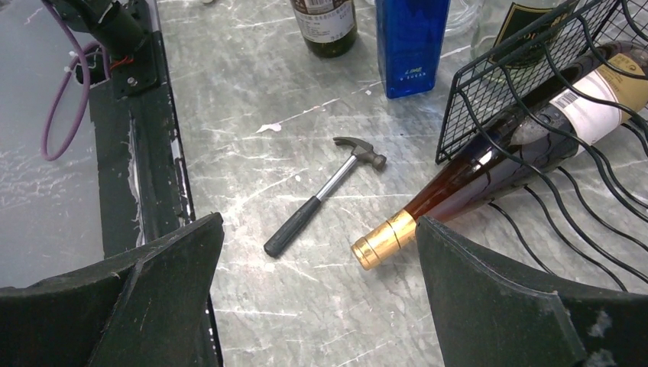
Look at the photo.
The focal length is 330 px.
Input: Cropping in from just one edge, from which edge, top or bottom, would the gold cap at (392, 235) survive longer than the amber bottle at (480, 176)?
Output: top
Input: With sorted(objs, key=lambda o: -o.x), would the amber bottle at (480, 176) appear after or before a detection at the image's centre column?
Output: before
